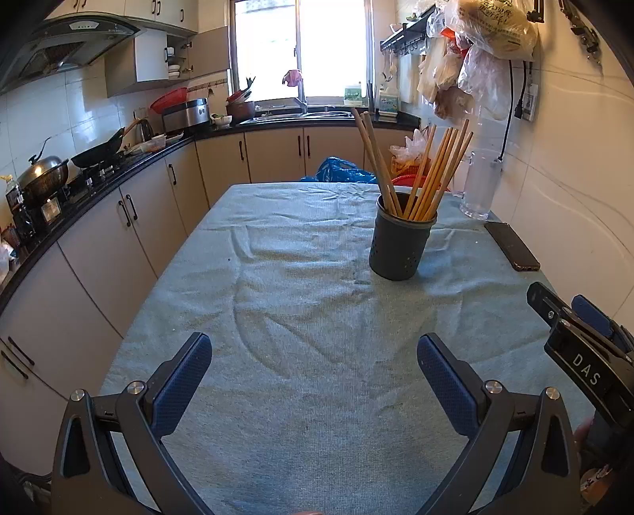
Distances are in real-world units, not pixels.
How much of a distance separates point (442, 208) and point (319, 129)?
1057 mm

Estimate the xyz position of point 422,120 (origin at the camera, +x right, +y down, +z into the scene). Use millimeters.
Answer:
(633, -848, 1157)

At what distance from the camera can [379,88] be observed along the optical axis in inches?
56.18

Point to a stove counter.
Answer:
(79,174)

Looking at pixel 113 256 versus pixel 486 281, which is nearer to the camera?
pixel 486 281

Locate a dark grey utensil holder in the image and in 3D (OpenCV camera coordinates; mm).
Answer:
[398,246], at (105, -23, 296)

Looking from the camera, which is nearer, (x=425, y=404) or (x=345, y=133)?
(x=425, y=404)

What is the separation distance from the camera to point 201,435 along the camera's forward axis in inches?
6.69

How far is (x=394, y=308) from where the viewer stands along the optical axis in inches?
11.61

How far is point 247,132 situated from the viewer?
4.276ft

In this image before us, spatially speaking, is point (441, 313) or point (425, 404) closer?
point (425, 404)

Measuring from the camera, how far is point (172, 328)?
0.869ft

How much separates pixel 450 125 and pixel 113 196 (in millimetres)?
1501

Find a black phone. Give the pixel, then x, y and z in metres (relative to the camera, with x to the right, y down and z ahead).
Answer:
(512, 246), at (0.410, -0.038, 0.384)

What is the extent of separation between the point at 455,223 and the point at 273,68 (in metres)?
1.95

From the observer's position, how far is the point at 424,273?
343 mm

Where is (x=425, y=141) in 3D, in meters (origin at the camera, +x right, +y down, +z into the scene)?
(0.573, -0.641, 1.062)

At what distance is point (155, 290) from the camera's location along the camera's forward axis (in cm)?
31.3

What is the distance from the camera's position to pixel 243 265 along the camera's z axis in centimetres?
36.0

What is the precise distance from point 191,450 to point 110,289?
3.034 ft

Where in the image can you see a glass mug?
(480, 186)
